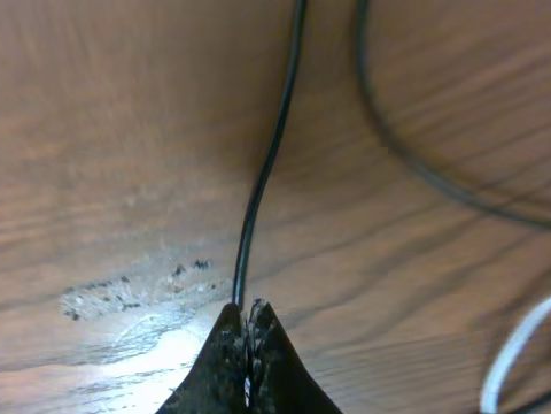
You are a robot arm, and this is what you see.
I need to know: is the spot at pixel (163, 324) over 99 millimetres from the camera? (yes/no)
Yes.
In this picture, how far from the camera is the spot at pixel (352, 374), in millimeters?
182 millimetres.
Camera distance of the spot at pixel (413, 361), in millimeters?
184 millimetres.
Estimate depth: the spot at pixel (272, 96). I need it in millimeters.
168 millimetres.
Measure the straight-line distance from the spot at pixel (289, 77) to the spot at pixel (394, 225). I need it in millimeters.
83 millimetres.
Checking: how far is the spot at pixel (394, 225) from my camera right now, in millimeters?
178 millimetres.
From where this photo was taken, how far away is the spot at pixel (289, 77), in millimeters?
168 millimetres.
